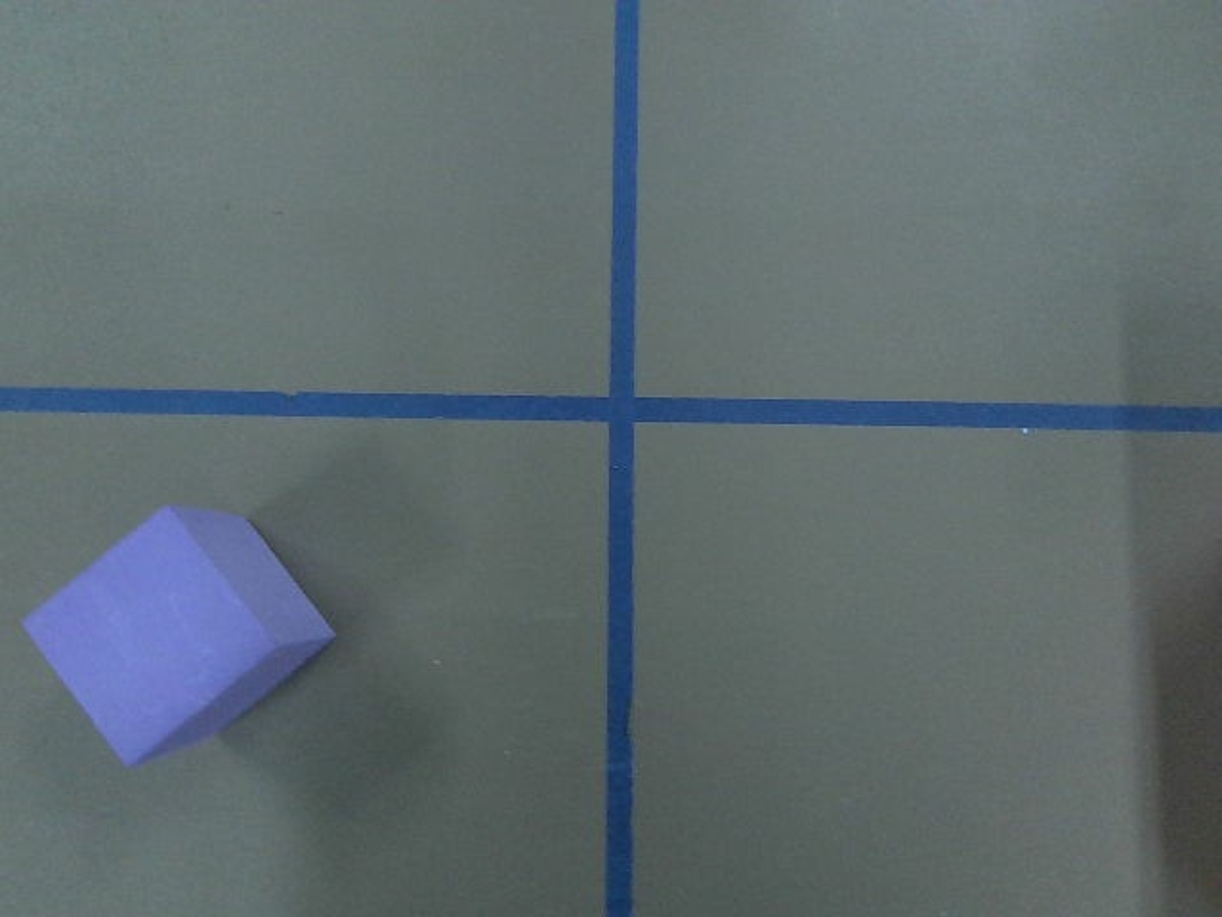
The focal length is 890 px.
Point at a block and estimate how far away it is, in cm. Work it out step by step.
Location: (184, 621)
Edges: (113, 546), (241, 713)
Span in the image = √((241 - 113)² + (713 - 546)²) = 210 px
Physical span ≈ 7.2 cm
Depth = focal length × physical span / span in the image = 890 × 7.2 / 210 = 30.5 cm
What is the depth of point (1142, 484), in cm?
34.2
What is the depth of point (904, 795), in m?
0.331
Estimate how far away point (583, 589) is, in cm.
34.2
